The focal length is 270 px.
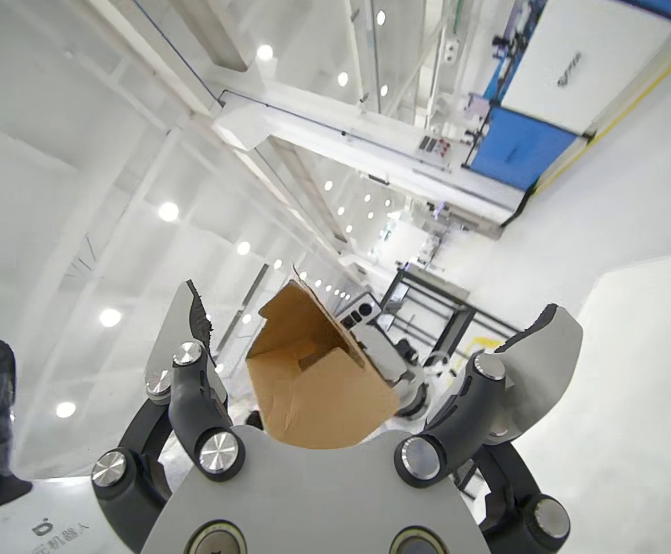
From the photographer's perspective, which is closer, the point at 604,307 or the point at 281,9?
the point at 604,307

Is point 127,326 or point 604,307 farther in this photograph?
point 127,326

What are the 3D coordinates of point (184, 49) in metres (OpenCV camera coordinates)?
(-1.725, -2.578, 2.870)

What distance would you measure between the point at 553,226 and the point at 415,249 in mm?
3642

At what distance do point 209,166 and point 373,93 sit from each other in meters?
3.570

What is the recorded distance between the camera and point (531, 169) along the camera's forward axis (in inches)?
136.89

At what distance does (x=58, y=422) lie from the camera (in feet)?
10.542

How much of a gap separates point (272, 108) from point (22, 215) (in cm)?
288.7

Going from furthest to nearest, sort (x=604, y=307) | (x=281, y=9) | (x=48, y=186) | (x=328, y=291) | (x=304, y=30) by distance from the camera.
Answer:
1. (x=328, y=291)
2. (x=304, y=30)
3. (x=281, y=9)
4. (x=48, y=186)
5. (x=604, y=307)

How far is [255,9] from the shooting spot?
3152 mm

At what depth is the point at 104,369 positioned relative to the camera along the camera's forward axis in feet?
11.779

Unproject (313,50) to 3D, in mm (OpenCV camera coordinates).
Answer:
(-388, -3605, 4194)

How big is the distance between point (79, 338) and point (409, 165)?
4788 millimetres

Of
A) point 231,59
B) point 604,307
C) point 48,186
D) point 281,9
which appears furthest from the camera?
point 281,9

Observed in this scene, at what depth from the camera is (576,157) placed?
290.2 cm

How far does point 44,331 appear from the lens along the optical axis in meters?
2.752

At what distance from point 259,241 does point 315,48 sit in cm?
343.2

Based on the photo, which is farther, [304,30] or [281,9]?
[304,30]

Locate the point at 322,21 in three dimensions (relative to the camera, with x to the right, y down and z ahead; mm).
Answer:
(-225, -4033, 4108)

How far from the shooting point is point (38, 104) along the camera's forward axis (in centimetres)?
205.3

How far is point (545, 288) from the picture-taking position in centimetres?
222.6

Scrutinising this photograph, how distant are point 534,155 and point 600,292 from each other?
361.9 centimetres

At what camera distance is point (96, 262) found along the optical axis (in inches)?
118.09
